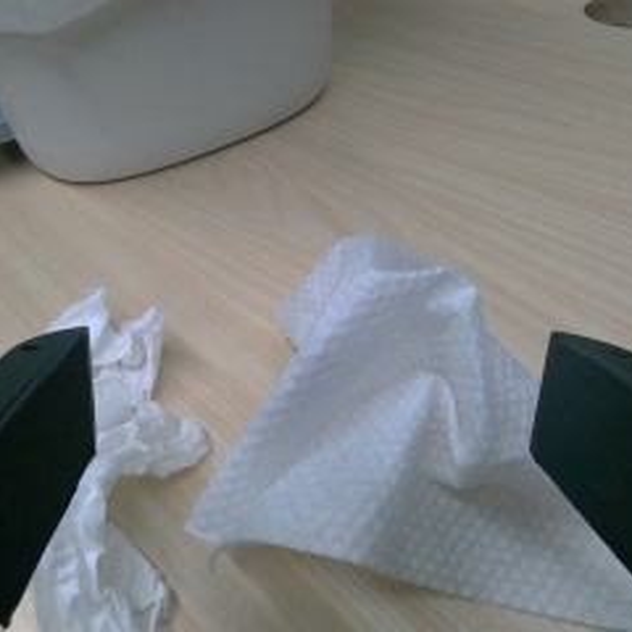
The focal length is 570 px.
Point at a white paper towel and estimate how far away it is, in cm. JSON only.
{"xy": [380, 475], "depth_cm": 12.7}
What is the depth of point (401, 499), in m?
0.129
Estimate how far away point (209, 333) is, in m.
0.211
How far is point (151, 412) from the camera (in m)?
0.172
